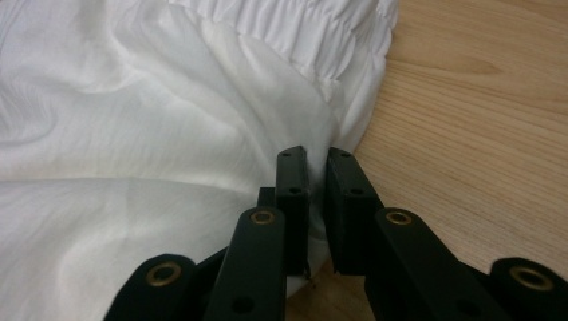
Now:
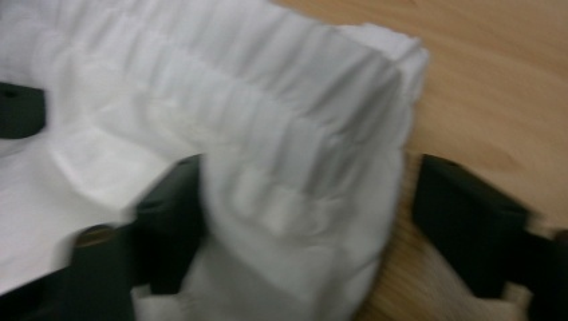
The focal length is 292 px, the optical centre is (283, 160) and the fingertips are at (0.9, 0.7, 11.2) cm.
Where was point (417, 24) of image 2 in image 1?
out of view
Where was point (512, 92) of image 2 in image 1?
[490, 22]
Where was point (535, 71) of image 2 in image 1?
[508, 7]
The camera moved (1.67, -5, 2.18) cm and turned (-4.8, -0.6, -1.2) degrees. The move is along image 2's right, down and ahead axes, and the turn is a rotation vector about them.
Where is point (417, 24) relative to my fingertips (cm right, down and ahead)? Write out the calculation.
Same point in image 1: out of view, so can't triangulate
Depth by eye ~ 13.7 cm
Right of the camera = (x - centre x) * depth / focal length = (417 - 283) * 13.7 / 292 = 6.3 cm
Down from the camera = (y - centre y) * depth / focal length = (24 - 160) * 13.7 / 292 = -6.4 cm
From the fingertips = (right, down, depth) - fingertips = (6.3, -6.4, 13.7) - (0.9, 0.7, 11.2) = (5.4, -7.1, 2.5) cm
Is that point where the fingertips would close? no
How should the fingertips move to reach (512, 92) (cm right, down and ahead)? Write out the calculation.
Same point in image 1: (490, 22)
Lens distortion: small
With the camera's turn undone = (490, 22) rotated by (4.8, 0.6, 1.2) degrees = (507, -6)
Parallax in y = -6 - 92 = -98 px
Pixels from centre = -6 - 160 = -166 px
Depth = (focal length * move down - pixels from centre * move ahead) / parallax = (292 * (-5) - (-166) * 2.18) / (-98) = (-1460 - (-361.88)) / (-98) = -1098.12 / (-98) = 11.2 cm
Right of the camera = (x - centre x) * depth / focal length = (512 - 283) * 11.2 / 292 = 8.8 cm
Down from the camera = (y - centre y) * depth / focal length = (92 - 160) * 11.2 / 292 = -2.6 cm
From the fingertips = (right, down, depth) - fingertips = (8.8, -2.6, 11.2) - (0.9, 0.7, 11.2) = (7.9, -3.3, 0.0) cm
Is that point where the fingertips would close? no
